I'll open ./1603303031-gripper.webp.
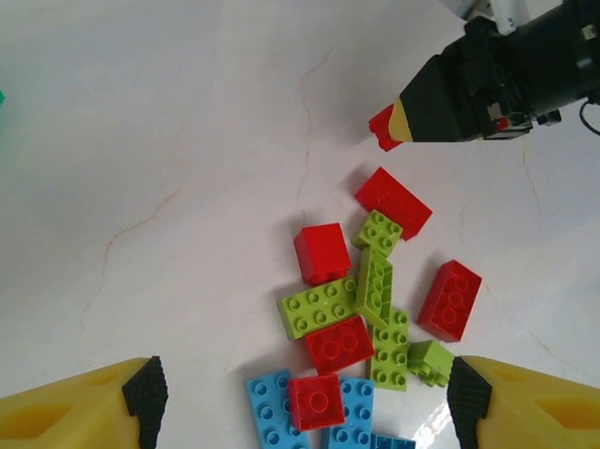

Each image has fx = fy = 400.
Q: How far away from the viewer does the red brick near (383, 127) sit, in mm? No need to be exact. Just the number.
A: 328
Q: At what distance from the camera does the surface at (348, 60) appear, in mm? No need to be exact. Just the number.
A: 430
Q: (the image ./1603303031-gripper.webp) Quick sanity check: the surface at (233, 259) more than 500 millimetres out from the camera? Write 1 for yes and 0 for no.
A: 0
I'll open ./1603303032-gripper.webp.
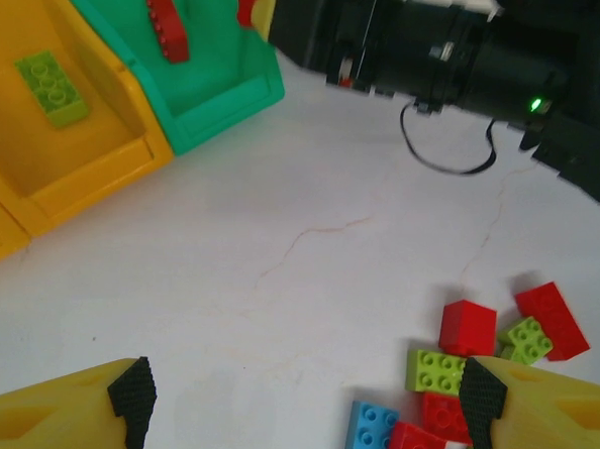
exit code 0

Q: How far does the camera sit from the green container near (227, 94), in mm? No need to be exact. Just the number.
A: 340
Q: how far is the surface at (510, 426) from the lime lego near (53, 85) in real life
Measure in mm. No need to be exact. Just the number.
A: 397
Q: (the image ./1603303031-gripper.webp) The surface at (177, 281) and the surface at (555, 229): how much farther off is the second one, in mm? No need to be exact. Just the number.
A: 120
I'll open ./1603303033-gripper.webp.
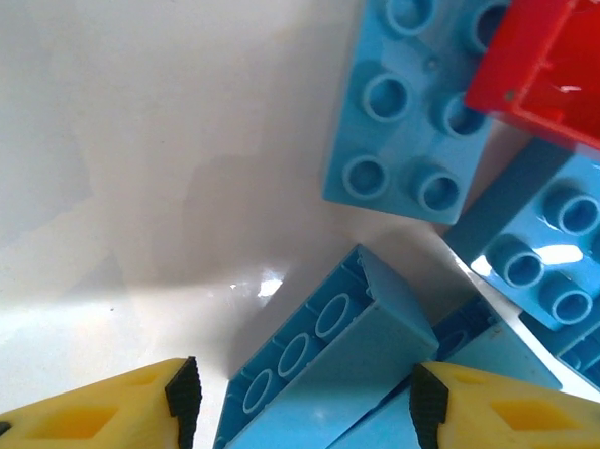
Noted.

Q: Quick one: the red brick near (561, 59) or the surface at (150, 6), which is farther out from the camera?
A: surface at (150, 6)
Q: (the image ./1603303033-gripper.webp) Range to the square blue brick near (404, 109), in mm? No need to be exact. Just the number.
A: 77
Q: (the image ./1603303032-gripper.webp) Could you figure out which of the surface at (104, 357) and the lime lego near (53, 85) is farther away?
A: lime lego near (53, 85)
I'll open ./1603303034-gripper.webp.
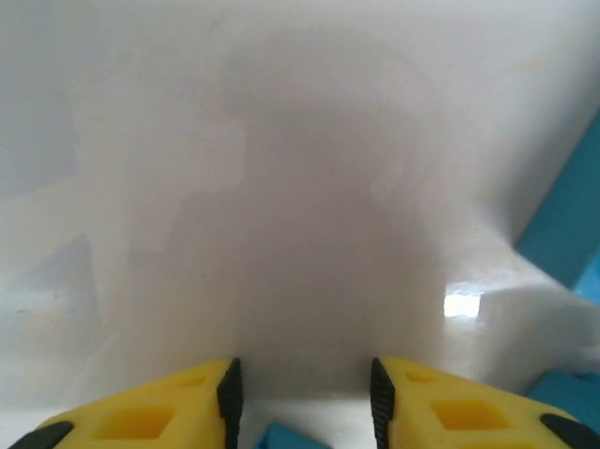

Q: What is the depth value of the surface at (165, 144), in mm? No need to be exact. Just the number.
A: 74
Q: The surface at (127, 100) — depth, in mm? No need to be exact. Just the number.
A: 72
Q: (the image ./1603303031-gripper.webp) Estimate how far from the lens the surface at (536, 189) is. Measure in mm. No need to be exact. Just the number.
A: 436
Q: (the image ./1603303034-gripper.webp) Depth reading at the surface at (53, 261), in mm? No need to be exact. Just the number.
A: 81
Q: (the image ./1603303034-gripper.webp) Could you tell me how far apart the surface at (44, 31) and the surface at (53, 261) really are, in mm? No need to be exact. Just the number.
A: 44
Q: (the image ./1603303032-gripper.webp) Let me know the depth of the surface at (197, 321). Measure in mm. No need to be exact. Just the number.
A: 311
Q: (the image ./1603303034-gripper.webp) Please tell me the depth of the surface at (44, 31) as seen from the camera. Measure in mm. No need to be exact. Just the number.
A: 68
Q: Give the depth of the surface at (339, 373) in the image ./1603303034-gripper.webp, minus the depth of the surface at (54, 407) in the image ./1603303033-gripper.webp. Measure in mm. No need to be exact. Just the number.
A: 23
